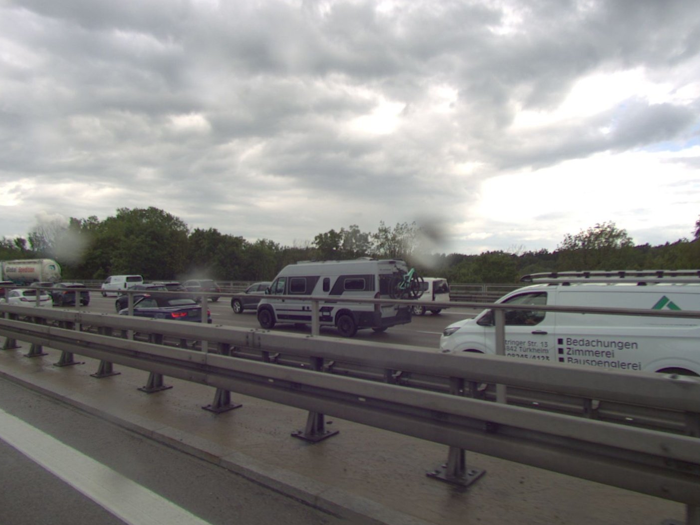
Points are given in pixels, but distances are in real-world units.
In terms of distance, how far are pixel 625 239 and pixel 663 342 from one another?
77.0m

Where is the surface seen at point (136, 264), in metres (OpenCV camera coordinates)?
(-32.00, 0.31, 73.61)

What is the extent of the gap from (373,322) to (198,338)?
604 centimetres

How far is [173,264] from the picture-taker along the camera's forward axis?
2873 inches

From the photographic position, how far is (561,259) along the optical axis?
242 ft

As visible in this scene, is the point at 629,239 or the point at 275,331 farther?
the point at 629,239

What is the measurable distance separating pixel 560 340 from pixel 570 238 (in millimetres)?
74311

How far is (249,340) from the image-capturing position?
1653 centimetres

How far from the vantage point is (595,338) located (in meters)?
7.90

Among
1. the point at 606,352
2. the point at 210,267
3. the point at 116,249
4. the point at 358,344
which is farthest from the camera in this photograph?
the point at 116,249

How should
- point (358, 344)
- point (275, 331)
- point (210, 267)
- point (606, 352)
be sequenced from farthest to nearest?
point (210, 267) > point (275, 331) > point (358, 344) > point (606, 352)

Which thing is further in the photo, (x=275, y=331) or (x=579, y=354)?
(x=275, y=331)

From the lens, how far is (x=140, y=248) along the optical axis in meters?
75.6

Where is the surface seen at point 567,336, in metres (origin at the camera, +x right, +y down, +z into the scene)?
(3.49, 1.15, 8.13)

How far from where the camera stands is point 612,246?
74149 mm

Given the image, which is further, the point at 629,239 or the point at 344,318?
the point at 629,239

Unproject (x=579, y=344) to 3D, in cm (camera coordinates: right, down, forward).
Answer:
(362, 126, 801)

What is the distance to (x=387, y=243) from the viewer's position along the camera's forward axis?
7152 centimetres

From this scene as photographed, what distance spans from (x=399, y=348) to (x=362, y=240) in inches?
2087

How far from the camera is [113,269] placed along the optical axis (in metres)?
72.3

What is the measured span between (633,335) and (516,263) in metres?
62.5

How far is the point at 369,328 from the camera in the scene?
16094 mm

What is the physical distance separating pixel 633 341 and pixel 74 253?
84.0m
